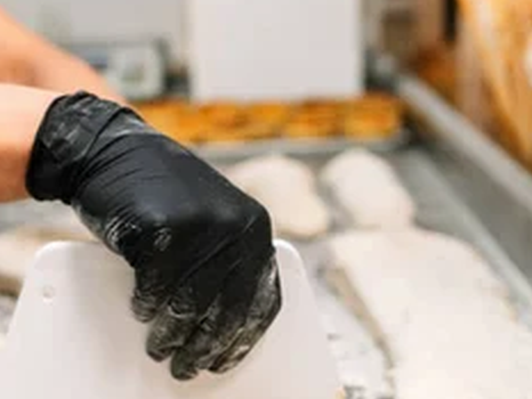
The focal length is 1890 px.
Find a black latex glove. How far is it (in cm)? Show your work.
Position in the image: (165, 231)
Endpoints: (58, 101), (256, 340)
Apparent size = √((256 − 58)² + (340 − 101)²) = 310 px
Actual size ≈ 18.2 cm
Depth = focal length × actual size ÷ apparent size = 1890 × 18.2 ÷ 310 = 111.0 cm
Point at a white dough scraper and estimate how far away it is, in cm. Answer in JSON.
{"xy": [113, 375], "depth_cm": 115.7}
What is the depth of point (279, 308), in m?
1.139
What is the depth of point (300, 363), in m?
1.155
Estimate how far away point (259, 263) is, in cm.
110.9
